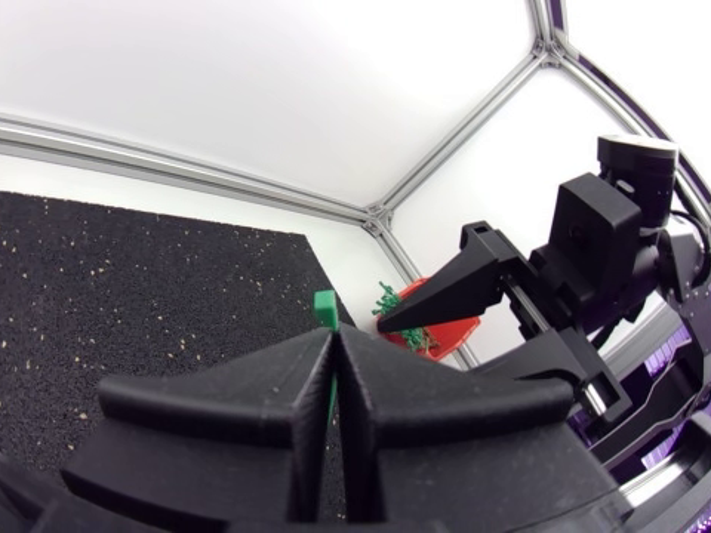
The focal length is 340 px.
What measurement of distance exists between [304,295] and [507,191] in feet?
1.951

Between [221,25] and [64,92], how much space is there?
23.0cm

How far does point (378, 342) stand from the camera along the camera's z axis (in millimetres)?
82

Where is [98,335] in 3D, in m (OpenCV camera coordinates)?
(-0.233, 0.069, 0.238)

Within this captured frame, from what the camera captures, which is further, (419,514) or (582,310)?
(582,310)

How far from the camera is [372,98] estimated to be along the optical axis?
0.602 m

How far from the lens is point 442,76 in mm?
640

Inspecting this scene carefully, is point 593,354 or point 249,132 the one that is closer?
point 593,354

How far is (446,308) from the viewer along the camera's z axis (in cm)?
20.0

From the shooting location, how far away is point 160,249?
0.360 meters

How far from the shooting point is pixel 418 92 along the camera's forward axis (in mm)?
652

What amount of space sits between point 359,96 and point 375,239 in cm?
45.5

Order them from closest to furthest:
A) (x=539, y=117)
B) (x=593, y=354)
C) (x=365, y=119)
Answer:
(x=593, y=354) → (x=365, y=119) → (x=539, y=117)

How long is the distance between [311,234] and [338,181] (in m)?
0.168

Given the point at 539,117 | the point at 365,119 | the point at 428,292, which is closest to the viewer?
the point at 428,292

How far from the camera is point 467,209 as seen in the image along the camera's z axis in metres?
0.854

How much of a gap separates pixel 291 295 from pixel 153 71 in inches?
15.02

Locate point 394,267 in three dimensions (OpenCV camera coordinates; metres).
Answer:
(0.108, 0.003, 0.924)

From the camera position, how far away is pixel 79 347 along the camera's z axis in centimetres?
21.5

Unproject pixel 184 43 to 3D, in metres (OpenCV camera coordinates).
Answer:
(-0.217, -0.284, 0.320)

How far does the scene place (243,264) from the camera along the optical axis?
18.25 inches

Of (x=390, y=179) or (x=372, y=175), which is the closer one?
(x=372, y=175)

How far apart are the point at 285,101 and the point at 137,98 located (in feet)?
0.806
